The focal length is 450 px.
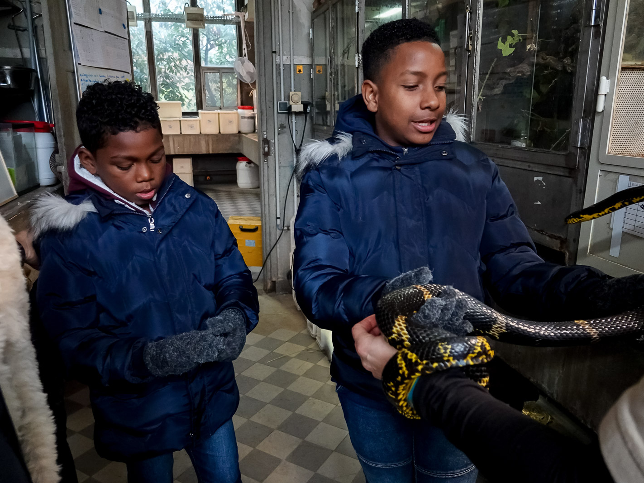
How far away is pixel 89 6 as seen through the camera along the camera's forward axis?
259 cm

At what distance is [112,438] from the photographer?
1.27 metres

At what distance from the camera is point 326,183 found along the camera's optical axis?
1.18m

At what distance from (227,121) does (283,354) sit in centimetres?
654

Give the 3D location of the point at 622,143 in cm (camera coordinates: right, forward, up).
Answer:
(111, 163, 36)

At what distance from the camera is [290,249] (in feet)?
13.5

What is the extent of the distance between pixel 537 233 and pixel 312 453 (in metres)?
1.47

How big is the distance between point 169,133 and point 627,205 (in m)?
8.61

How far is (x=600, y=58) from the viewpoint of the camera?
5.42 feet

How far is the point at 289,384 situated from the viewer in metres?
2.73

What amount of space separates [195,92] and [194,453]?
9.93 metres

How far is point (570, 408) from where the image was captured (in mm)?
1608

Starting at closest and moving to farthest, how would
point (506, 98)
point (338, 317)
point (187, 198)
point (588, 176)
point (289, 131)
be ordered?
point (338, 317) < point (187, 198) < point (588, 176) < point (506, 98) < point (289, 131)

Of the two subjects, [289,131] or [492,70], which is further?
[289,131]

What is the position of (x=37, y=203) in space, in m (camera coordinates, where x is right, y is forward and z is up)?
(-0.81, 1.31, 0.11)

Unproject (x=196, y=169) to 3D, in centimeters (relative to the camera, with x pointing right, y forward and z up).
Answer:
(-266, 960, 152)

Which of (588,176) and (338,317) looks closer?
(338,317)

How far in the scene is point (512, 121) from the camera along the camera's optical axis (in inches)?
88.5

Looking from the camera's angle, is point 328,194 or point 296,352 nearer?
point 328,194

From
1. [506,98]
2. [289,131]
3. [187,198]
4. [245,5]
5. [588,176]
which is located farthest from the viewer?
[245,5]

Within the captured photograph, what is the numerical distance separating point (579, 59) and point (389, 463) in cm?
163

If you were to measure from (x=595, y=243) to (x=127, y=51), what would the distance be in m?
3.15

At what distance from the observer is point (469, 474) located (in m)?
1.21
